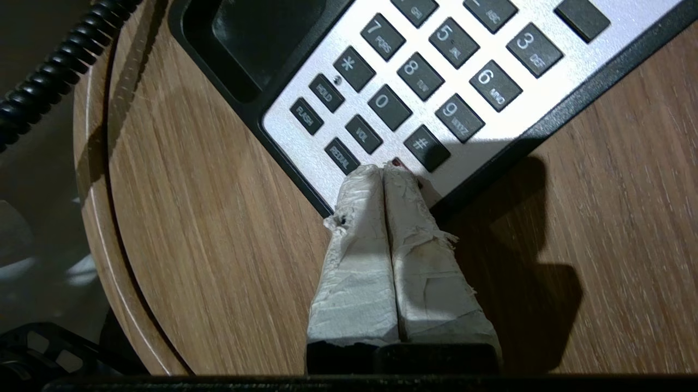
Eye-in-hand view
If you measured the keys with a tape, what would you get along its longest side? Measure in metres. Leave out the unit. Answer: 0.014
